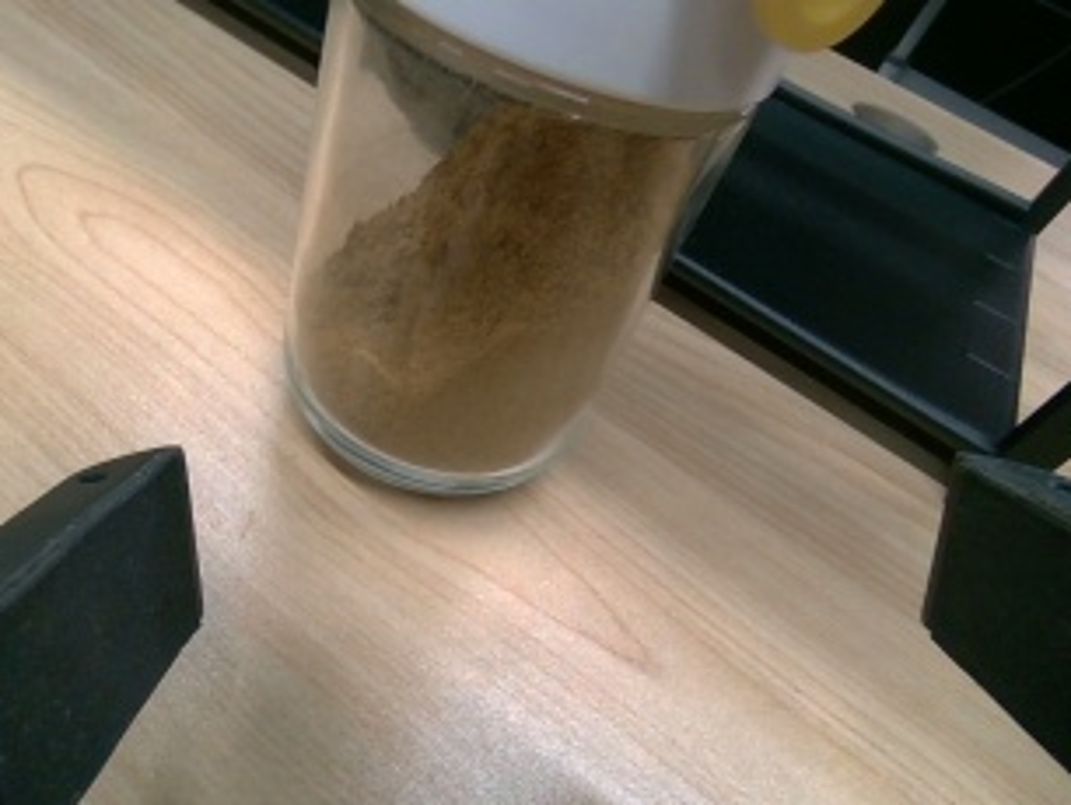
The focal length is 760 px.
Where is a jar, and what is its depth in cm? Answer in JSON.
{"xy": [505, 173], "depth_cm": 7.0}
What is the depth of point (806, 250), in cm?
17.9
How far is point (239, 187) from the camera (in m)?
0.147
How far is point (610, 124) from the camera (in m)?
0.065
